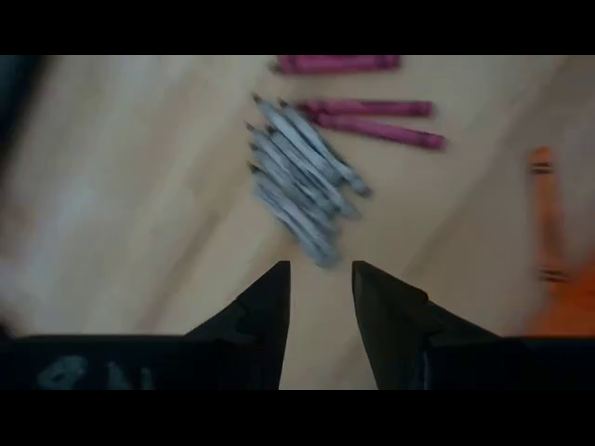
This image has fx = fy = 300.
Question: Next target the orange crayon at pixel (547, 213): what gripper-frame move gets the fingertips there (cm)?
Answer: right by 13.6 cm, up by 0.2 cm, forward by 7.2 cm

